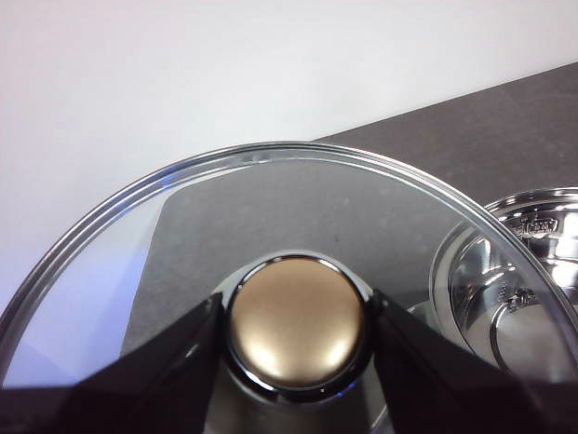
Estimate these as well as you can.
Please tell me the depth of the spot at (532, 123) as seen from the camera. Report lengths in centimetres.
In this image, the depth of the spot at (532, 123) is roughly 70.6 centimetres.
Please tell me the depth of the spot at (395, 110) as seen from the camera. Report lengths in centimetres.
In this image, the depth of the spot at (395, 110) is roughly 82.8 centimetres.
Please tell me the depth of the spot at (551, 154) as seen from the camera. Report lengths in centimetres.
In this image, the depth of the spot at (551, 154) is roughly 64.0 centimetres.
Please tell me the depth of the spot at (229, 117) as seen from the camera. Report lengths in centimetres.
In this image, the depth of the spot at (229, 117) is roughly 79.7 centimetres.
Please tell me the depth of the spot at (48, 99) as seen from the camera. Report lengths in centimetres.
In this image, the depth of the spot at (48, 99) is roughly 72.6 centimetres.
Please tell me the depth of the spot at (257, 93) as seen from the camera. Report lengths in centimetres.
In this image, the depth of the spot at (257, 93) is roughly 77.2 centimetres.
